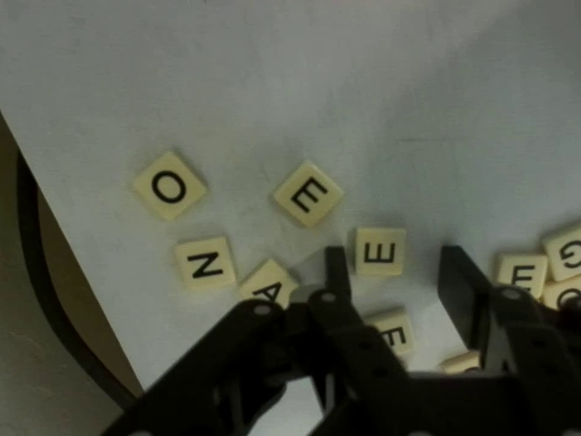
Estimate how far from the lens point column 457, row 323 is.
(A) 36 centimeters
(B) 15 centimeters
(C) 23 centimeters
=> B
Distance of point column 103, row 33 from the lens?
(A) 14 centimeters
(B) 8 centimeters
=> A
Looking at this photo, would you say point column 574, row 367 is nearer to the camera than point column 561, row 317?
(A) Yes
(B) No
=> A
